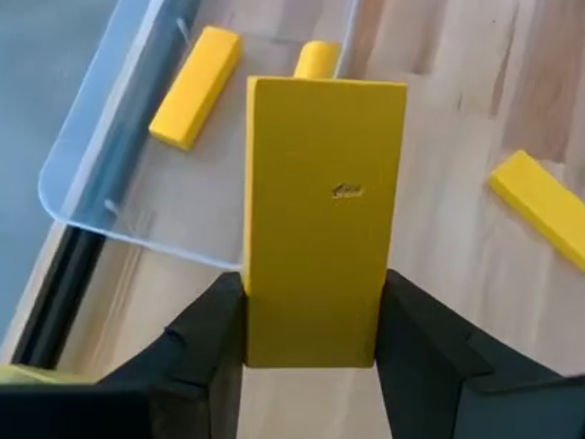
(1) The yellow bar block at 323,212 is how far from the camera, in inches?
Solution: 3.6 in
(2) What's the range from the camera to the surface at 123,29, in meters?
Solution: 0.282 m
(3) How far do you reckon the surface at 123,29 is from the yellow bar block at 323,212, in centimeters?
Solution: 25.1 cm
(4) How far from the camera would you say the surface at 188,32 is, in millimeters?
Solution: 347 mm
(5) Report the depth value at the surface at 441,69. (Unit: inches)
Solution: 12.6 in
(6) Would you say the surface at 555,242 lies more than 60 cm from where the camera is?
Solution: No
